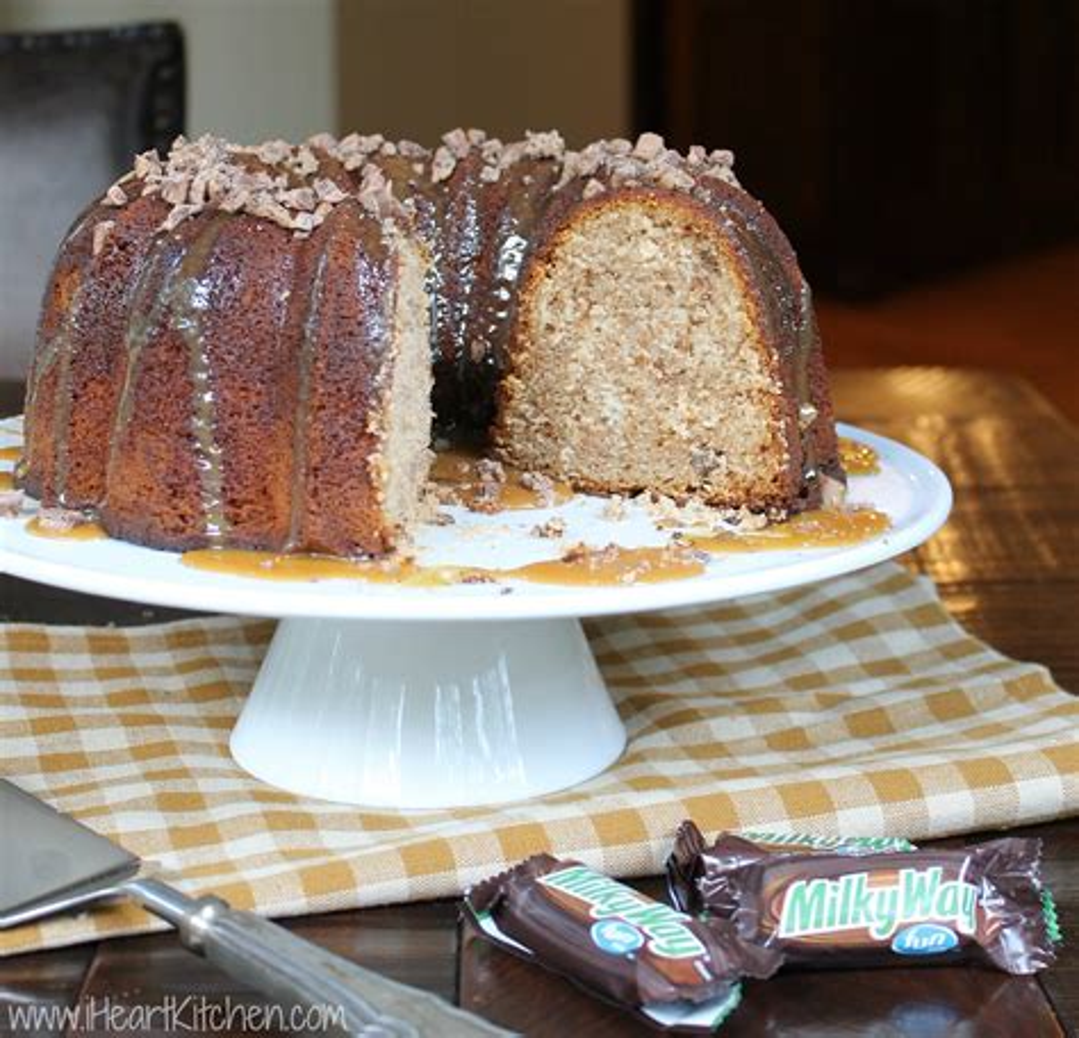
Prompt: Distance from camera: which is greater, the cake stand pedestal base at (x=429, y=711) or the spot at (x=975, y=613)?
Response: spot at (x=975, y=613)

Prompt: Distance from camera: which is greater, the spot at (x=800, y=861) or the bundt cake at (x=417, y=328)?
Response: bundt cake at (x=417, y=328)

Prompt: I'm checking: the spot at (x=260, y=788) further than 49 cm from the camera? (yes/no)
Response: yes

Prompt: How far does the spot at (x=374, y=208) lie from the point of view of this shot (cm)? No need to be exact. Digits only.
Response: 100

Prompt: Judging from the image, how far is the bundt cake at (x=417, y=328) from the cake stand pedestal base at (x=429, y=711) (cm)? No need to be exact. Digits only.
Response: 12

